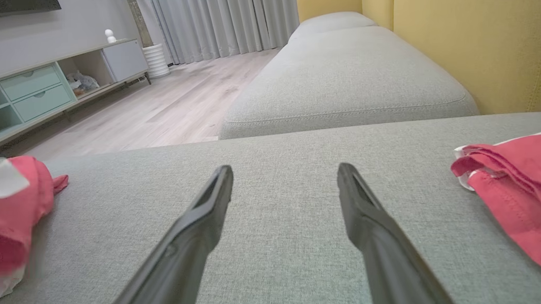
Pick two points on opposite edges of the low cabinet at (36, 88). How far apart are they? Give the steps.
Actual span ≈ 36.4 cm
Edges: (29, 67), (47, 120)
Apparent span = sqrt((47 - 29)^2 + (120 - 67)^2) = 56 px
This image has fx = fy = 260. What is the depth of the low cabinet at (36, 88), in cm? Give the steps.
Distance from the camera = focal length * actual span / apparent span = 260 * 36.4 / 56 = 169.0 cm
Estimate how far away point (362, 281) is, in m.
0.165
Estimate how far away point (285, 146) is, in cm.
34.6
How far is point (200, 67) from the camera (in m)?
3.161
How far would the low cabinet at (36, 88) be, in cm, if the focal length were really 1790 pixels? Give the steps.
Distance from the camera = focal length * actual span / apparent span = 1790 * 36.4 / 56 = 1163.5 cm
